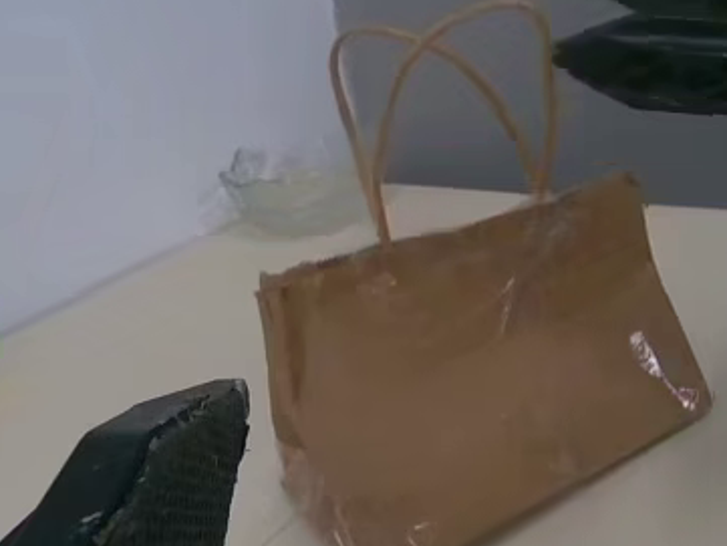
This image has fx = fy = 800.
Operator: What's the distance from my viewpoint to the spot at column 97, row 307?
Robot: 701 mm
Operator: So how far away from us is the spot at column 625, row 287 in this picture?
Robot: 374 mm
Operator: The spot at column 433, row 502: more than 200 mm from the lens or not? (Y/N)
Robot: Y
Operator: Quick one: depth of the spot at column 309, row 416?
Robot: 315 mm
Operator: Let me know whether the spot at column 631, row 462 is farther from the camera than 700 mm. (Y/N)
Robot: N
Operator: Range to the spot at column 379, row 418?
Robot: 322 mm
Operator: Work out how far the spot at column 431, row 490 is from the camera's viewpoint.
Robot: 317 mm
